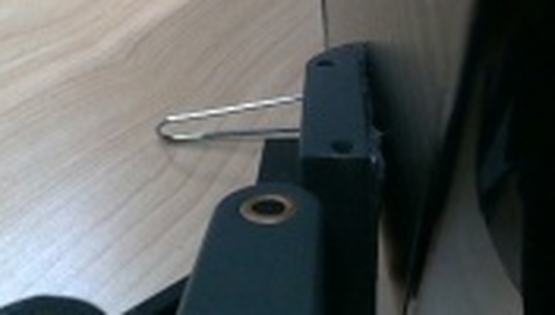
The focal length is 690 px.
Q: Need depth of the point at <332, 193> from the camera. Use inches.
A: 3.3 inches
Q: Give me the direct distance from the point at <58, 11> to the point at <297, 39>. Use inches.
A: 4.4 inches
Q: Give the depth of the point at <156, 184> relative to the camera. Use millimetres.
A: 278 millimetres
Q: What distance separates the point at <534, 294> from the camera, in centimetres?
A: 7.1 centimetres
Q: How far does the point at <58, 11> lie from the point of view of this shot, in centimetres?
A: 31.2 centimetres
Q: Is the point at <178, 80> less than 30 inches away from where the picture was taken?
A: Yes
